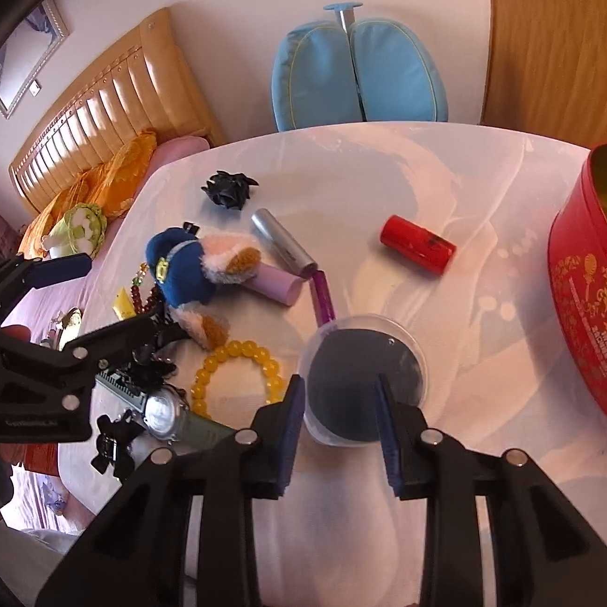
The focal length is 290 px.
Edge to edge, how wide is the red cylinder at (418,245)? 3cm.
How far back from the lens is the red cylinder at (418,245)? 19cm.
